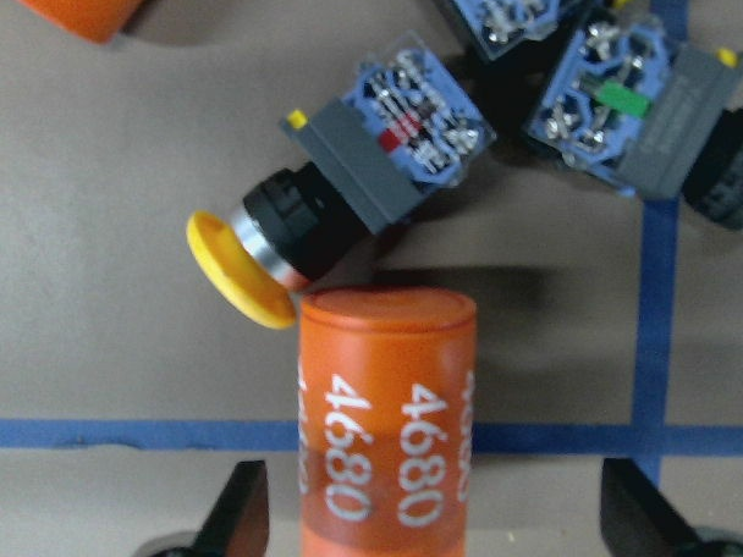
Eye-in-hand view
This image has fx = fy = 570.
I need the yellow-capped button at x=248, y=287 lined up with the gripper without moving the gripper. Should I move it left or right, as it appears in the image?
right

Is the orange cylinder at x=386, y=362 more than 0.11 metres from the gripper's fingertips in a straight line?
no

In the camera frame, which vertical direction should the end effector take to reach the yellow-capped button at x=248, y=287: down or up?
up

